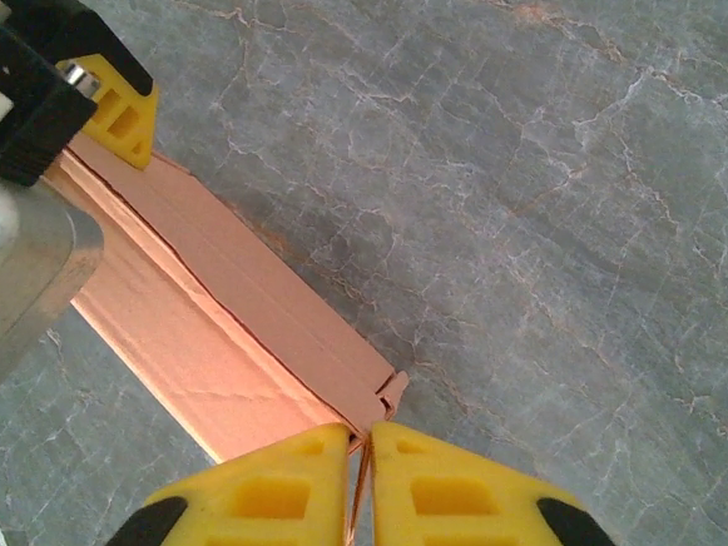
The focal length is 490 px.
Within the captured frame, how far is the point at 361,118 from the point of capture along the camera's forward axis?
24.1 centimetres

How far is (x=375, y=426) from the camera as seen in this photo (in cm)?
8.8

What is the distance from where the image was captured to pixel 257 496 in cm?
7.2

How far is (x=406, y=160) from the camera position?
23.6 cm

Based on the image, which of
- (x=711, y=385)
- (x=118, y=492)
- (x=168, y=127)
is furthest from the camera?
(x=168, y=127)

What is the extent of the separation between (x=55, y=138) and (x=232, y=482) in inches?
2.18

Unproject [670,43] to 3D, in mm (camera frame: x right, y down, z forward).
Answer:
(144, -108, 226)

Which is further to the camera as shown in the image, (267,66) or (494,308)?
(267,66)

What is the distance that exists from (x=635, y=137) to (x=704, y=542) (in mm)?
173

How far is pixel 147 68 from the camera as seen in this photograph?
26.2cm

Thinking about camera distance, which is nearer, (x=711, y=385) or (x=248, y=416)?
(x=248, y=416)

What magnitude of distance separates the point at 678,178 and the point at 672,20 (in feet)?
0.254

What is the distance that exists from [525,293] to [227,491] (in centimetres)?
17.9

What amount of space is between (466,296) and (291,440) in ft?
0.506

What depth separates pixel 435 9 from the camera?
24.4cm

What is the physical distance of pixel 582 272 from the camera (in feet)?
0.717

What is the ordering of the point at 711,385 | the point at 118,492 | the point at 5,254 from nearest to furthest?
the point at 5,254, the point at 711,385, the point at 118,492

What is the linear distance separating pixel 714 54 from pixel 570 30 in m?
0.065

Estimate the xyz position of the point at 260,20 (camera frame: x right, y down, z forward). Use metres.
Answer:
(-0.056, -0.135, 0.256)

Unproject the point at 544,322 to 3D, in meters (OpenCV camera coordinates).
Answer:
(0.080, 0.022, 0.218)

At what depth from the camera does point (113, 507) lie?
0.233 meters

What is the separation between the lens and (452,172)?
0.232 metres
